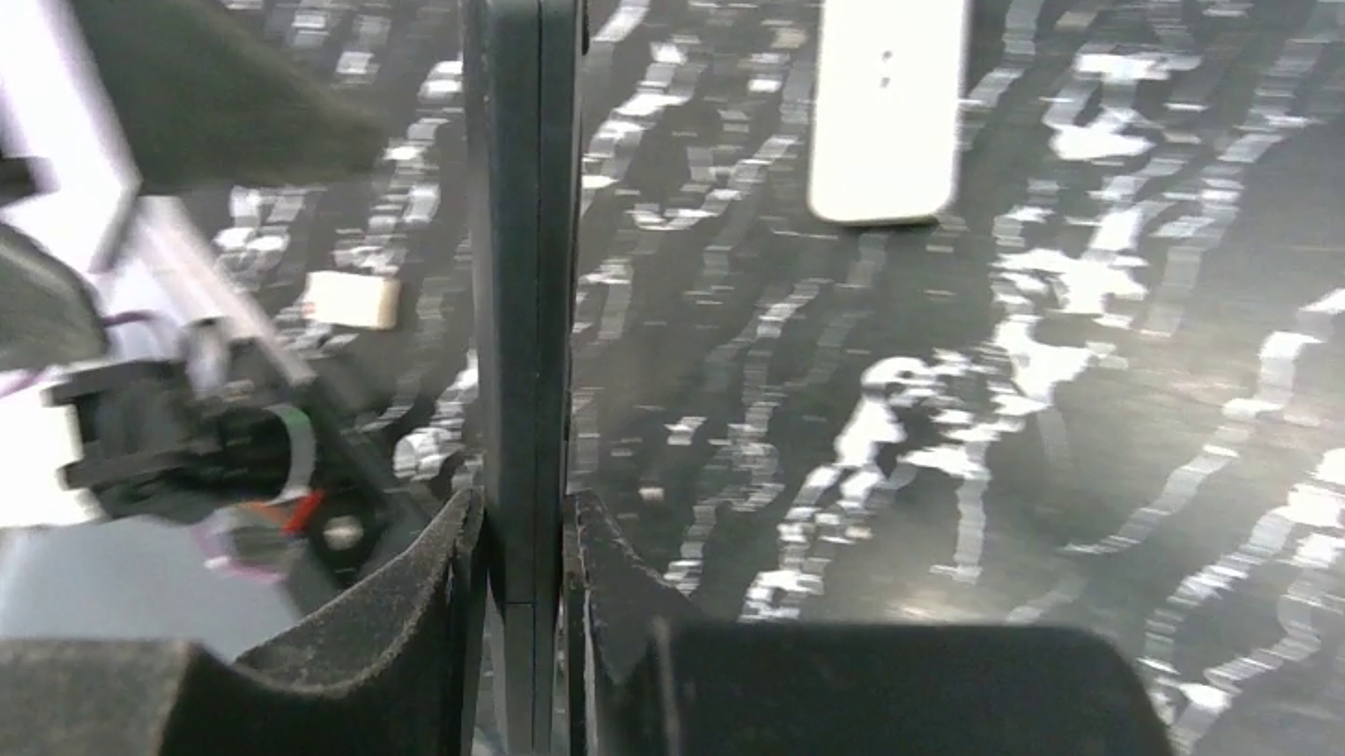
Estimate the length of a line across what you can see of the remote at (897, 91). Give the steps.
Physical size ~ 5.5 cm
Opposite edges: (815, 86), (959, 96)
Size in pixels = sqrt((959 - 815)**2 + (96 - 86)**2) = 144 px
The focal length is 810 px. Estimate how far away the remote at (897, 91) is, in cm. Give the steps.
Depth = focal length * physical size / size in pixels = 810 * 5.5 / 144 = 30.9 cm
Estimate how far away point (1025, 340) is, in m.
0.302
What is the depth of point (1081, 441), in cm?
29.0
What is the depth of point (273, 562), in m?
0.547
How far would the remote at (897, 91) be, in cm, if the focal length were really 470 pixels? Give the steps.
Depth = focal length * physical size / size in pixels = 470 * 5.5 / 144 = 18.0 cm
